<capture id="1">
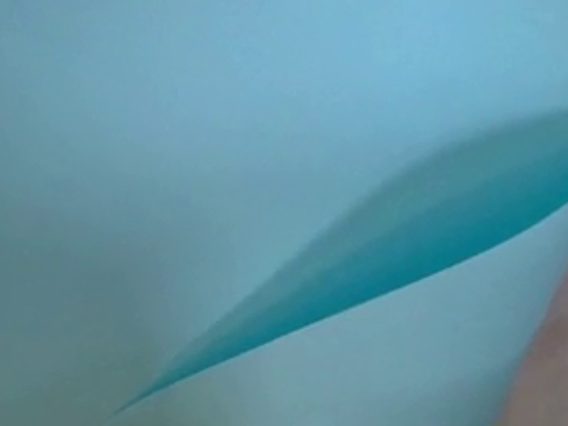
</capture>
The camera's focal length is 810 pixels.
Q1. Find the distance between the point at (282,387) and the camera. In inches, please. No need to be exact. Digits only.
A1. 4

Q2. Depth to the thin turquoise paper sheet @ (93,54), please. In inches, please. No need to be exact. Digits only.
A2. 3

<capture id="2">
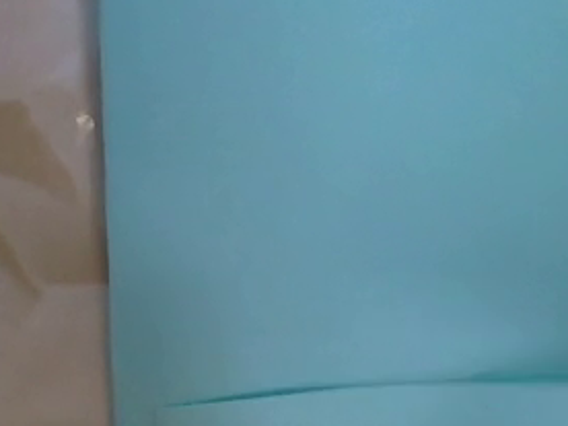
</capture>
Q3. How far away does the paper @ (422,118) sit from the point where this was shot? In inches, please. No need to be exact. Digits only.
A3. 4

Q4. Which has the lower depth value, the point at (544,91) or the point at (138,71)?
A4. point at (138,71)

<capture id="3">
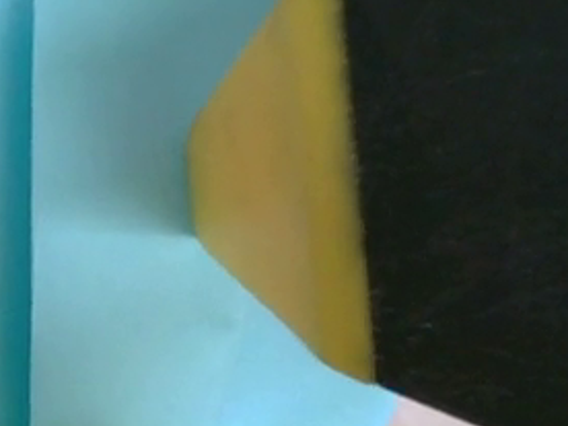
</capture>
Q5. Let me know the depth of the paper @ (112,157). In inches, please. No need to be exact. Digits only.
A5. 4

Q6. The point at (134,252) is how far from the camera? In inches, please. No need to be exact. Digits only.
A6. 4

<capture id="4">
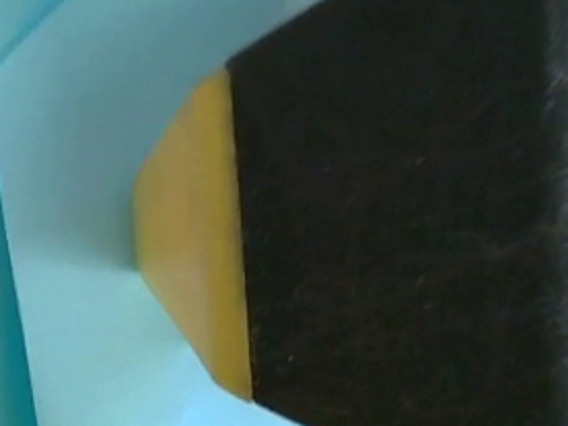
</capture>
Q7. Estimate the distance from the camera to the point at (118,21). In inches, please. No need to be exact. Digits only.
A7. 5

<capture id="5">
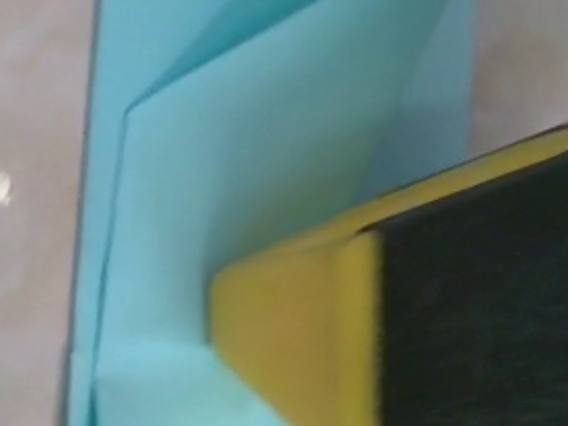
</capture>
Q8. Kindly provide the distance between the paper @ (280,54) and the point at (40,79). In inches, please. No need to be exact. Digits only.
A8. 2

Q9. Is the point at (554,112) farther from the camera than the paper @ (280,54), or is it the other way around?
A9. point at (554,112)

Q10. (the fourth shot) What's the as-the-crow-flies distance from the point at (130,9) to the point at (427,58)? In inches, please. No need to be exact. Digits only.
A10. 3

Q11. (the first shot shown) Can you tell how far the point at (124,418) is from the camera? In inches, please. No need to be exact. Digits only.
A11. 3

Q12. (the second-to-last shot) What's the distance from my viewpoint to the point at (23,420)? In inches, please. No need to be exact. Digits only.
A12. 4

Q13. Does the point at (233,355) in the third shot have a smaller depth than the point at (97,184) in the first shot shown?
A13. No.

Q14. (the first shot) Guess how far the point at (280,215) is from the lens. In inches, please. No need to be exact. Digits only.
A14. 4

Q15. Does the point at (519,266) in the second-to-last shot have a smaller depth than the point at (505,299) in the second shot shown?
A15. Yes.

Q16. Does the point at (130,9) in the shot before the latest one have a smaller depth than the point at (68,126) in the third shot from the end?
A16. No.

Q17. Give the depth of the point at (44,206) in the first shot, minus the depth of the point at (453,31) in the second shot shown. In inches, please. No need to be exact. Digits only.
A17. -1

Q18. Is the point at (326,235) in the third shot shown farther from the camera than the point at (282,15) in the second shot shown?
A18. No.

